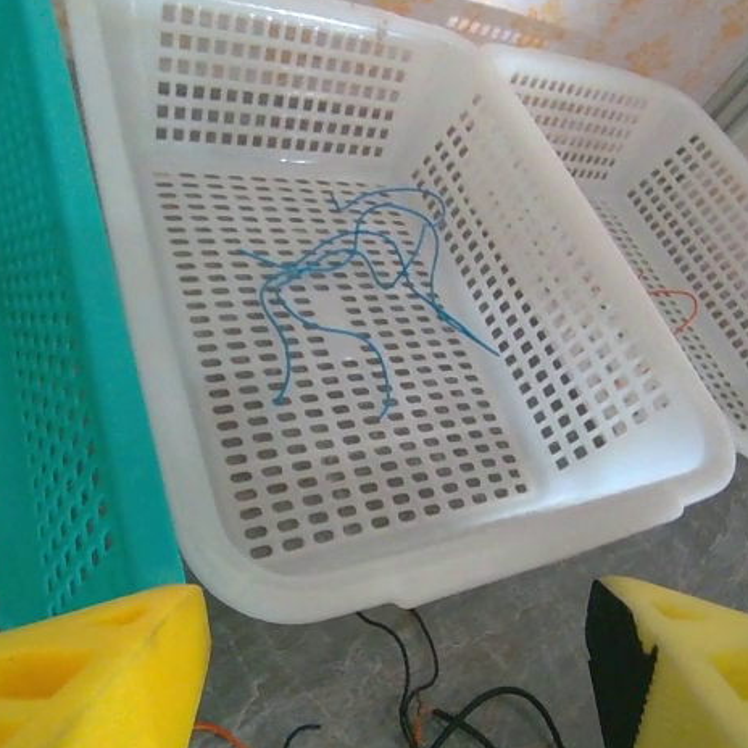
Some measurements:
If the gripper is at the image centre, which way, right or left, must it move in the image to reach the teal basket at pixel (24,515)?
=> Left
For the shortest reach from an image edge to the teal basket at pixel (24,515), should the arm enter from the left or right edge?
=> Left
